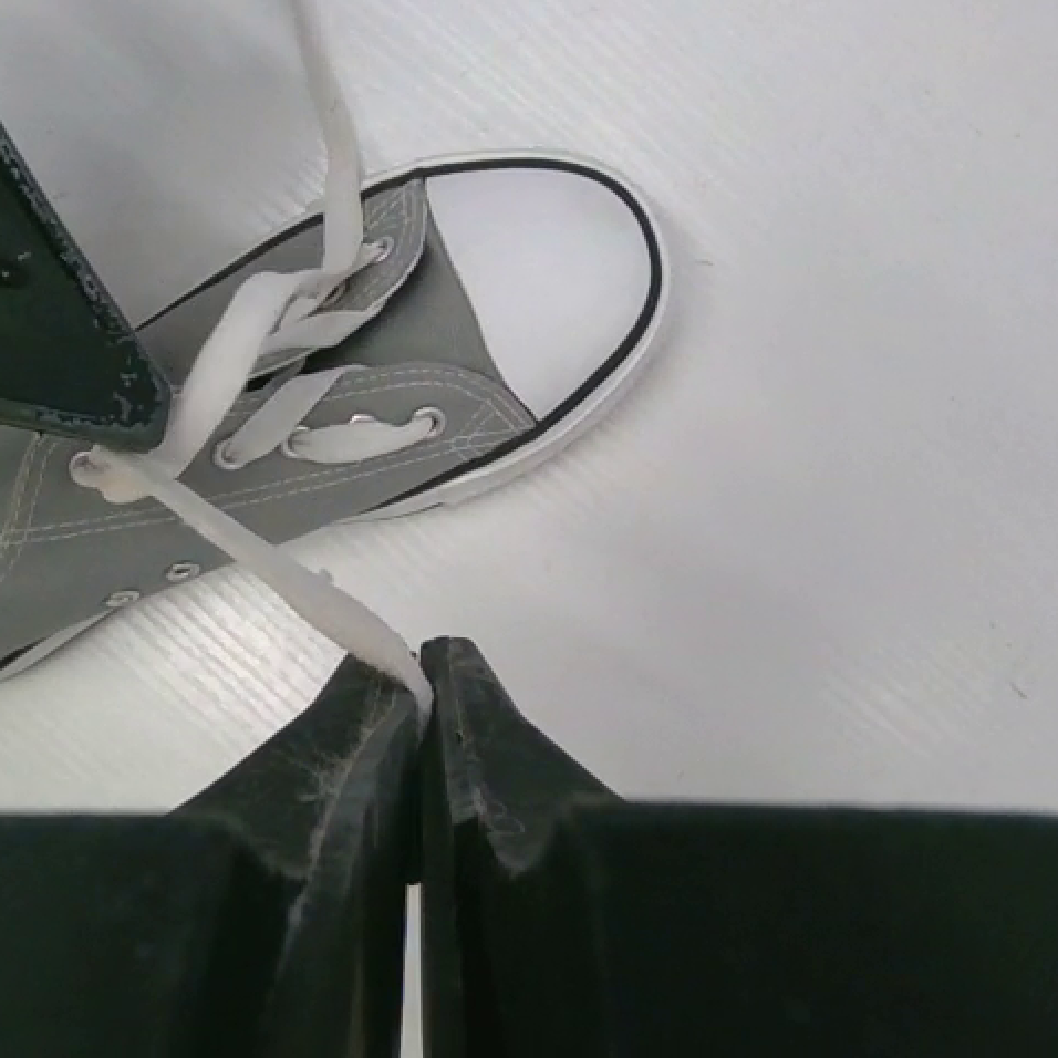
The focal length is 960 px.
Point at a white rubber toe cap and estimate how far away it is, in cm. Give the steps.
Pixel: (547, 242)
Endpoints: (515, 166), (601, 370)
Span in pixels = √((601 − 515)² + (370 − 166)²) = 221 px
Physical span ≈ 5.7 cm
Distance = focal length × physical span ÷ span in pixels = 960 × 5.7 ÷ 221 = 24.8 cm
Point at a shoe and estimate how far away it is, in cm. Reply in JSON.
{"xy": [403, 353], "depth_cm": 23.7}
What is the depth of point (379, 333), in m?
0.236
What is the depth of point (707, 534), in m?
0.282
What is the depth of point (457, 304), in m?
0.239
